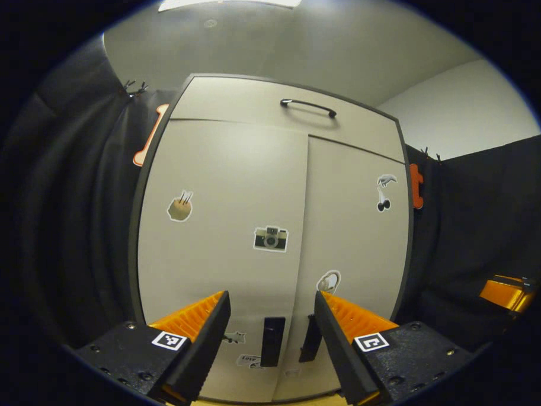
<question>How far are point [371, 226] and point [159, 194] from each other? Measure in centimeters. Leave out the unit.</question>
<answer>33.2</answer>
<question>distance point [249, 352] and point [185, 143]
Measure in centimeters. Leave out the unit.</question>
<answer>37.4</answer>
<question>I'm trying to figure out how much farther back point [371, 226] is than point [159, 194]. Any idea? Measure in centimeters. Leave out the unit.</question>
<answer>5.4</answer>
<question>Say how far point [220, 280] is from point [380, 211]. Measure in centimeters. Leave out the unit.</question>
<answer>28.5</answer>
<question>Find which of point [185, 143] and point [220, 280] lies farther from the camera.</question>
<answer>point [185, 143]</answer>
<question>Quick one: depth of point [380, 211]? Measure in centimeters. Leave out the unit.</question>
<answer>29.2</answer>
